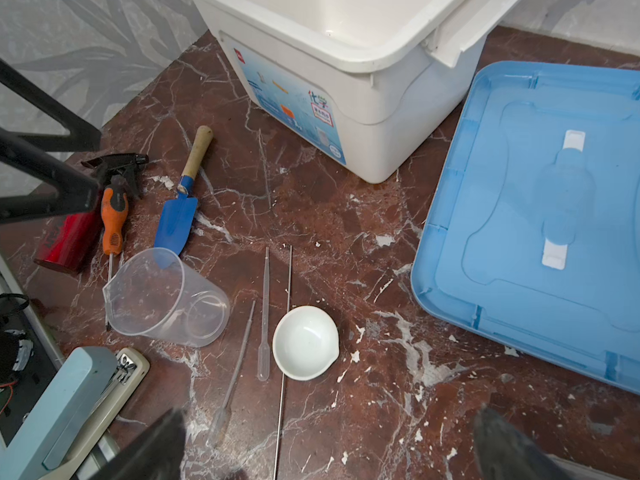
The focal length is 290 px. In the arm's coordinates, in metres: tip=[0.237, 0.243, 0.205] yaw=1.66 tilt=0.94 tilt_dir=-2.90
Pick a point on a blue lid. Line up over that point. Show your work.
Blue lid: pixel (577, 255)
Spot straight below the gripper: (367, 413)
Offset right in the picture ≈ 0.213 m
Offset up in the picture ≈ 0.126 m
Picture right, in the arm's axes = (cos(yaw), sin(yaw)) = (cos(1.66), sin(1.66)) = (-0.089, 0.996)
Picture up, in the arm's axes = (-sin(yaw), cos(yaw)) = (-0.996, -0.089)
Move = offset right × picture right + offset up × picture up = 0.213 × (-0.089, 0.996) + 0.126 × (-0.996, -0.089) = (-0.144, 0.201) m
New position = tip + move = (0.237, 0.243) + (-0.144, 0.201) = (0.093, 0.444) m
Length of the move = √((-0.144)² + 0.201²) = 0.247 m
Lined up before moving (within 0.02 m)? 0.247 ≥ 0.02, so no
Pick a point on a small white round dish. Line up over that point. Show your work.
Small white round dish: pixel (306, 337)
Spot straight below the gripper: (367, 413)
Offset right in the picture ≈ -0.055 m
Offset up in the picture ≈ 0.065 m
Picture right, in the arm's axes = (cos(yaw), sin(yaw)) = (cos(1.66), sin(1.66)) = (-0.089, 0.996)
Picture up, in the arm's axes = (-sin(yaw), cos(yaw)) = (-0.996, -0.089)
Move = offset right × picture right + offset up × picture up = -0.055 × (-0.089, 0.996) + 0.065 × (-0.996, -0.089) = (-0.060, -0.061) m
New position = tip + move = (0.237, 0.243) + (-0.060, -0.061) = (0.177, 0.182) m
Length of the move = √((-0.060)² + (-0.061)²) = 0.086 m
Lined up before moving (within 0.02 m)? 0.086 ≥ 0.02, so no
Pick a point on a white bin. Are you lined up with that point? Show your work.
White bin: pixel (360, 70)
Spot straight below the gripper: (367, 413)
Offset right in the picture ≈ 0.024 m (as if seen from straight overhead; perspective puts the point's pixel left of the landing spot)
Offset up in the picture ≈ 0.199 m
Picture right, in the arm's axes = (cos(yaw), sin(yaw)) = (cos(1.66), sin(1.66)) = (-0.089, 0.996)
Picture up, in the arm's axes = (-sin(yaw), cos(yaw)) = (-0.996, -0.089)
Move = offset right × picture right + offset up × picture up = 0.024 × (-0.089, 0.996) + 0.199 × (-0.996, -0.089) = (-0.200, 0.006) m
New position = tip + move = (0.237, 0.243) + (-0.200, 0.006) = (0.037, 0.249) m
Length of the move = √((-0.200)² + 0.006²) = 0.200 m
Lined up (within 0.02 m)? 0.200 ≥ 0.02, so no
